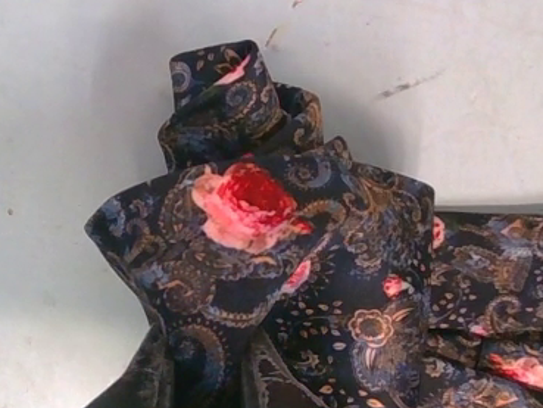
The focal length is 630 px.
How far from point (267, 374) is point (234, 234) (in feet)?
0.09

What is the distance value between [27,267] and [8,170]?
0.03 m

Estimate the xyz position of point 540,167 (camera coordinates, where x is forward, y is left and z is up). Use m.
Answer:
(0.178, -0.072, 0.009)

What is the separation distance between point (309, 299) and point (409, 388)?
0.115 feet

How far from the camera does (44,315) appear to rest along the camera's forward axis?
0.17 metres

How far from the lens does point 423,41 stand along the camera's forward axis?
16.9 centimetres

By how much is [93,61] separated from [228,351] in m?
0.09

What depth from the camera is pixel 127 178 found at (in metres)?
0.16

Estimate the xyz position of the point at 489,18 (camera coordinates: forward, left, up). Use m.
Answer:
(0.170, -0.055, 0.047)

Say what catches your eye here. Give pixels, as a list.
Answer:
- tie [302,262]

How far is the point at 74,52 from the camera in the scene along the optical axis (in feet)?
0.52

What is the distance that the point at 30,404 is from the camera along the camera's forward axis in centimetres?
16.8

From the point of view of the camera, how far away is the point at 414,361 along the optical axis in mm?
149

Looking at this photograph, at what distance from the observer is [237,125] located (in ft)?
0.46

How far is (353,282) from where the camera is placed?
0.14 metres

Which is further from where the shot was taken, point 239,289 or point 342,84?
point 342,84

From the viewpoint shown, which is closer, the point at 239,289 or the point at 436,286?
the point at 239,289

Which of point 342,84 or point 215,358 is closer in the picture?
point 215,358
